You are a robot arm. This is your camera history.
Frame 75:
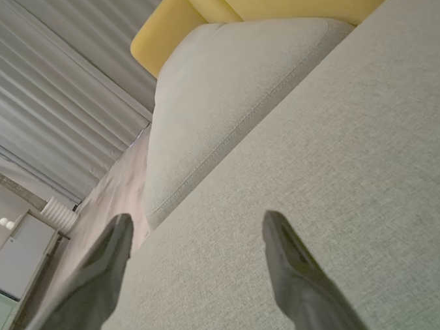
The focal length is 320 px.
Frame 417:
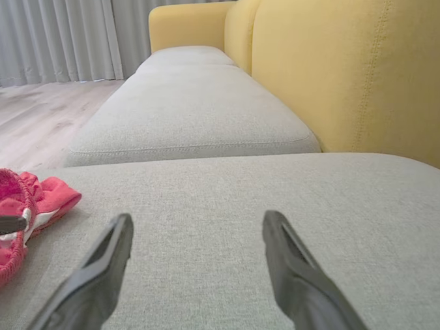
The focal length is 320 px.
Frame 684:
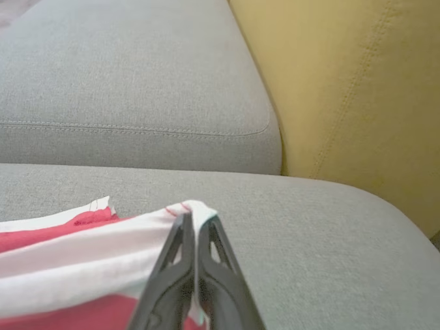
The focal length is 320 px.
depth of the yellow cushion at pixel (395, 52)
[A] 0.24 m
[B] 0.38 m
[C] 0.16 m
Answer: [B] 0.38 m
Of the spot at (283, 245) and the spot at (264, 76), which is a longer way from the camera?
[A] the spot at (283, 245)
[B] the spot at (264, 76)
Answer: [B] the spot at (264, 76)
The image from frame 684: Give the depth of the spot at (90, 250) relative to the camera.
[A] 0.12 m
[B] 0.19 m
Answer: [B] 0.19 m
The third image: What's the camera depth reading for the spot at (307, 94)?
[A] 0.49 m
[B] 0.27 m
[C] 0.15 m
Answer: [A] 0.49 m
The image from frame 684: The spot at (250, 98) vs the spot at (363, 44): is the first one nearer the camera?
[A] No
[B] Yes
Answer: [A] No
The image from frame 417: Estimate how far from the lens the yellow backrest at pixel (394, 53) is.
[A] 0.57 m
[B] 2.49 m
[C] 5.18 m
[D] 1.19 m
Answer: [A] 0.57 m
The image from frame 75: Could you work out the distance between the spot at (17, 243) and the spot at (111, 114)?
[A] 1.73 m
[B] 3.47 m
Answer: [A] 1.73 m
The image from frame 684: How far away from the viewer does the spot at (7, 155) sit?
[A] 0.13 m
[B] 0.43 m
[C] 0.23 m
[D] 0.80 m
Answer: [B] 0.43 m
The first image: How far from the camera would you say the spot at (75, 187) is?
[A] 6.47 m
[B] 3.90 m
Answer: [B] 3.90 m
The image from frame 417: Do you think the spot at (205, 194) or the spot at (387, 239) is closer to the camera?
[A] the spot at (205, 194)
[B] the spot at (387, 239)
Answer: [B] the spot at (387, 239)
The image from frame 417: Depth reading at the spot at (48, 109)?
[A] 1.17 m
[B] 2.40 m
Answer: [B] 2.40 m
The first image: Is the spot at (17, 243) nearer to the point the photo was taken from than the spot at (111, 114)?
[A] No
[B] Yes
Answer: [B] Yes
